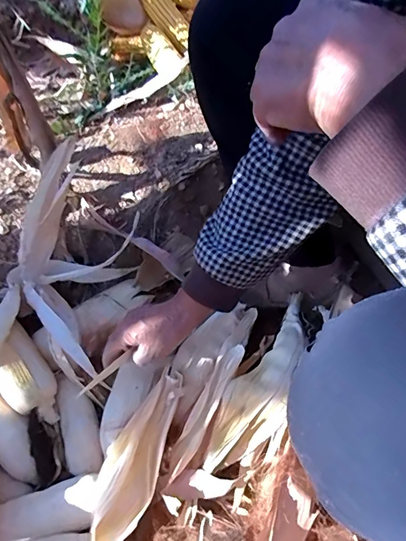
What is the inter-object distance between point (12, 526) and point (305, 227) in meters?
0.47

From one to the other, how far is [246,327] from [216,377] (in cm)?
8.1

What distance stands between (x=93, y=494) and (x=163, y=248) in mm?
363

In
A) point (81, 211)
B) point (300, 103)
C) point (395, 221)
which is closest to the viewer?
point (395, 221)

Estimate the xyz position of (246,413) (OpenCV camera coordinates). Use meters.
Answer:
(0.053, 0.174, 0.509)

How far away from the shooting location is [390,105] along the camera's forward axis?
0.18 meters

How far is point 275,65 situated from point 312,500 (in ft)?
1.46

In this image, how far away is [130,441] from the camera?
0.51 meters

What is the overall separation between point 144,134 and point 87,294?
30.8 centimetres

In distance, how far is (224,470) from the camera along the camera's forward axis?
1.723ft

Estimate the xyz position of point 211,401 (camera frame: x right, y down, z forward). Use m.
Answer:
(0.011, 0.169, 0.538)

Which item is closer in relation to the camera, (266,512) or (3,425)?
(266,512)

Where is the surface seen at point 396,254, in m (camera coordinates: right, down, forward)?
(0.086, -0.007, 0.185)

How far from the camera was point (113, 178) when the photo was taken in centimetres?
71.9

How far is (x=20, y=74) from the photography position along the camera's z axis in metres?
0.47

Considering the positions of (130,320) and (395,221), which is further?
(130,320)

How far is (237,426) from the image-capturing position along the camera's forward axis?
1.661 feet

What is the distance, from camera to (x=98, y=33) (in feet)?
2.75

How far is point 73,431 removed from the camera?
0.57 m

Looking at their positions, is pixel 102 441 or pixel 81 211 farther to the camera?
pixel 81 211

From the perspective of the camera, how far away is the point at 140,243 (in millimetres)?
668

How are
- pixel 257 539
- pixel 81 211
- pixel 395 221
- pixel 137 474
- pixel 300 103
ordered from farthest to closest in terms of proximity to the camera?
1. pixel 81 211
2. pixel 137 474
3. pixel 257 539
4. pixel 300 103
5. pixel 395 221

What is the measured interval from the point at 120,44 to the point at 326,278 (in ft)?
2.45
